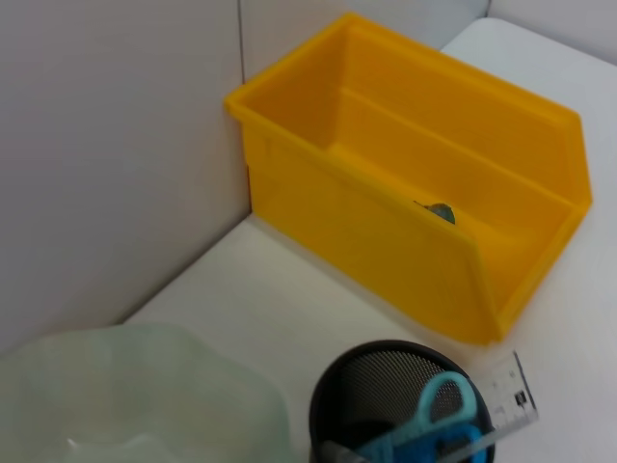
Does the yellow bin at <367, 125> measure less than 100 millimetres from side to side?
nope
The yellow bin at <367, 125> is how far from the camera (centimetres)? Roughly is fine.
49 centimetres
